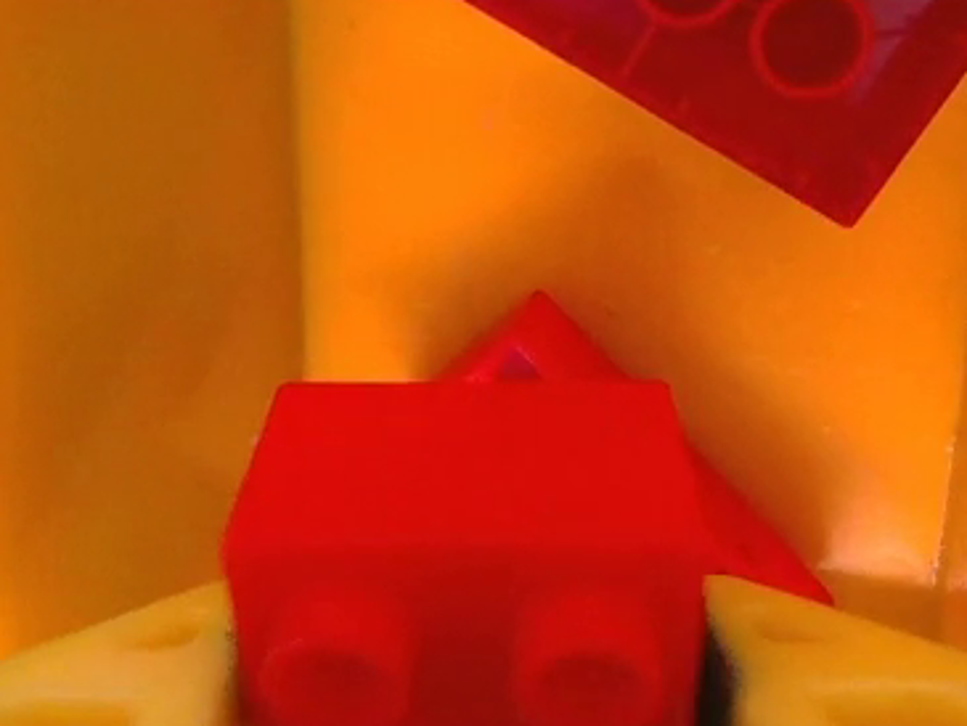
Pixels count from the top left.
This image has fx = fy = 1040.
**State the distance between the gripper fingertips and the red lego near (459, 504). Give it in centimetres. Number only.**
2.5

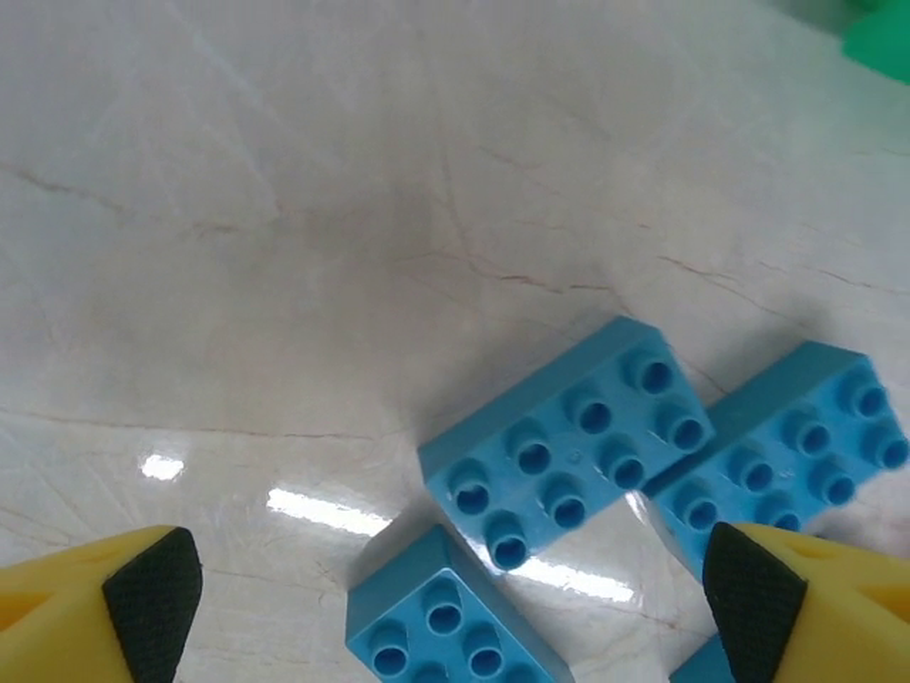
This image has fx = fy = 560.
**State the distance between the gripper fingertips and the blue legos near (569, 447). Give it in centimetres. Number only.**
4.6

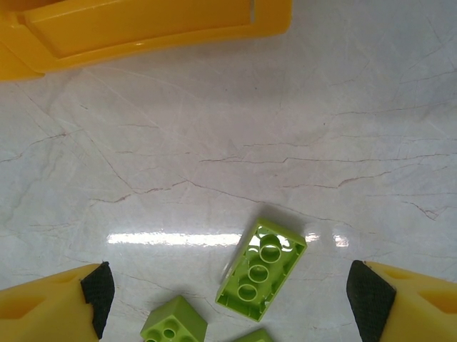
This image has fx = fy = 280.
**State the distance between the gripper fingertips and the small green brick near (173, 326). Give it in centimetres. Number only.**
11.5

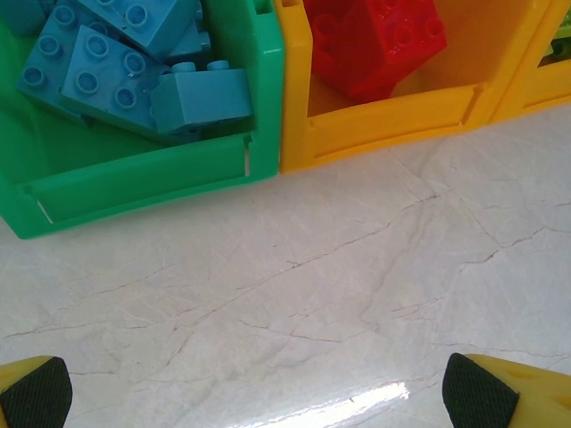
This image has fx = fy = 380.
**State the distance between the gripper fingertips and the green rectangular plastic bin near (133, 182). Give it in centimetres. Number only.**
10.5

